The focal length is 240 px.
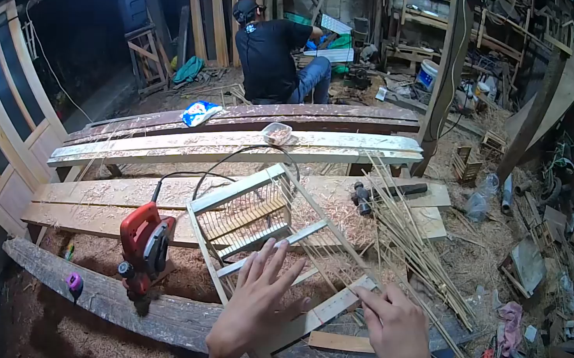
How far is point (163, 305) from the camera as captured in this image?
48.1cm

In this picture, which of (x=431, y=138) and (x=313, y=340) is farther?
(x=431, y=138)

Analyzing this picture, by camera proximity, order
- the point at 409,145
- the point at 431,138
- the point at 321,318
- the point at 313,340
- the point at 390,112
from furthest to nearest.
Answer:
the point at 431,138, the point at 390,112, the point at 409,145, the point at 313,340, the point at 321,318

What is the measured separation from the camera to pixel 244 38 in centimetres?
131.7

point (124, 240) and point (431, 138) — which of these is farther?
point (431, 138)

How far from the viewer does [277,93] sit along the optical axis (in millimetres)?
1496

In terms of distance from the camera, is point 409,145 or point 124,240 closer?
point 124,240

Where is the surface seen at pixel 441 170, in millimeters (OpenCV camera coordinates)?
(1183, -70, 1562)

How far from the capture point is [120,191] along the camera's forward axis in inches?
29.28

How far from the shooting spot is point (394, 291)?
0.889 ft

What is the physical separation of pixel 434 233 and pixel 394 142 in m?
0.398

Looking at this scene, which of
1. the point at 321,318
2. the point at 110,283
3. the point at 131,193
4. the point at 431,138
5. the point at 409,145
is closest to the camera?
the point at 321,318

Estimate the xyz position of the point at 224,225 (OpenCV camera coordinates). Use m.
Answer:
(-0.141, 0.104, 0.523)

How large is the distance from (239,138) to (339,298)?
725 mm

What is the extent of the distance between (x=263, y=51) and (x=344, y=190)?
1.092 meters

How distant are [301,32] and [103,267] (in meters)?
1.859

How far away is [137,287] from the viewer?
0.473 m

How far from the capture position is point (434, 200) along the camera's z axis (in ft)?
2.296

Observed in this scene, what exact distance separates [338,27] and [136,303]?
3190 millimetres

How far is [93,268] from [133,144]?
0.787 meters

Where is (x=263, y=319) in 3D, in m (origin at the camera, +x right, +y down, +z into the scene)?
(-0.027, 0.167, 0.250)

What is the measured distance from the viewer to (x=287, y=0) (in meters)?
2.704

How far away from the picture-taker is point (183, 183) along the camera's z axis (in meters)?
0.760
